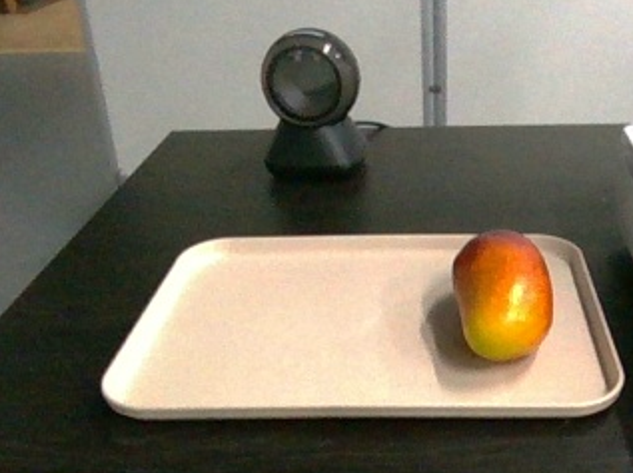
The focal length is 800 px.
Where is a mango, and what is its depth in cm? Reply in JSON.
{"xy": [504, 294], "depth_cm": 47.1}
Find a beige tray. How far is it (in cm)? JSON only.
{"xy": [260, 324], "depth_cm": 54.1}
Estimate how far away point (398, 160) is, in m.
0.82
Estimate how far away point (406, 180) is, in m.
0.77
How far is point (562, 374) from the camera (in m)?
0.48
